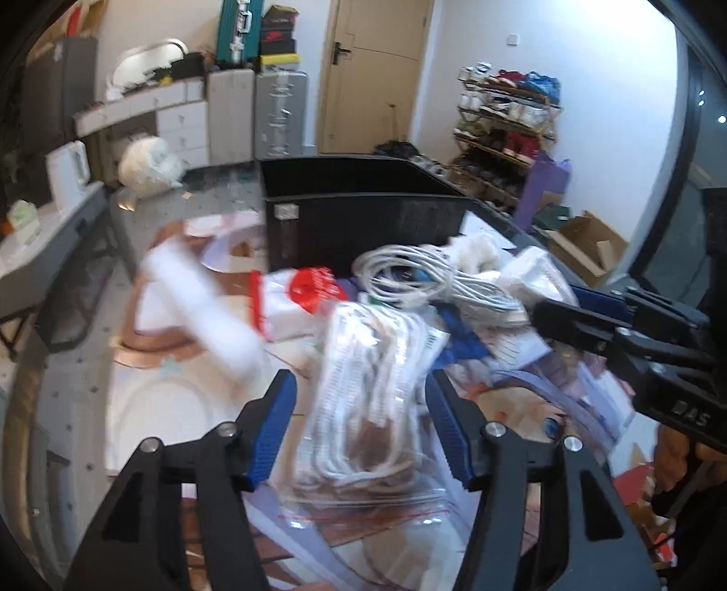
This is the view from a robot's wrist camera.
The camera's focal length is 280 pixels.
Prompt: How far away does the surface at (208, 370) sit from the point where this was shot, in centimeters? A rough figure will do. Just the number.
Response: 15

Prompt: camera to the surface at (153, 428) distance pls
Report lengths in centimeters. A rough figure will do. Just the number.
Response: 11

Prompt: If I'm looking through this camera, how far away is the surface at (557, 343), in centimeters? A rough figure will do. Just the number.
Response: 12

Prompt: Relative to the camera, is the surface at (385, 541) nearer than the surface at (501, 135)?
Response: yes

